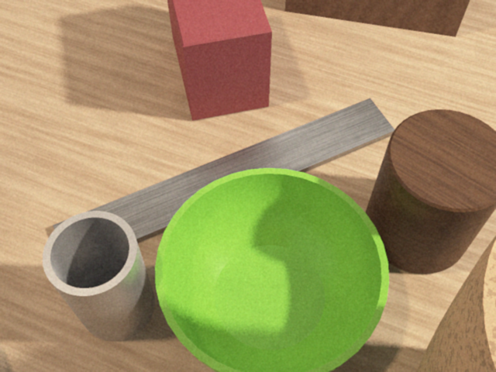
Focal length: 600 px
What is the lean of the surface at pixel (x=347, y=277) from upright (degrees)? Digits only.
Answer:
42
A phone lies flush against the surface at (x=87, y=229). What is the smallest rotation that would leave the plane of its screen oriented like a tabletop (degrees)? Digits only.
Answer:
89
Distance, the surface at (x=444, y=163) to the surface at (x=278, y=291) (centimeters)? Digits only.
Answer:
9.4
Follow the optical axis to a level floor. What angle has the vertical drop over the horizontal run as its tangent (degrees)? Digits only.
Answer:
58
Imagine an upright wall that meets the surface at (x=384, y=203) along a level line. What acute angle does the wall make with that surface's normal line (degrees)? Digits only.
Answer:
90
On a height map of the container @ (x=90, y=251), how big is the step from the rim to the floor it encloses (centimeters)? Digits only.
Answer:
4.9
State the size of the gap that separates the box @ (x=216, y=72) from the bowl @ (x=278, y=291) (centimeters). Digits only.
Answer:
6.3
